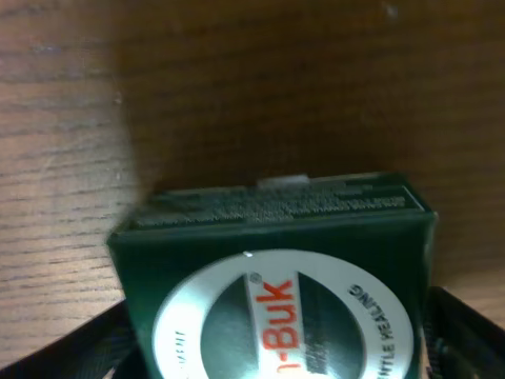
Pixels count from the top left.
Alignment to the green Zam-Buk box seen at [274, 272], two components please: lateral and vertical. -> I'd say 0.3 centimetres to the left and 3.1 centimetres up.
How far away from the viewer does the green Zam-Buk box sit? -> Looks like 6.3 centimetres.
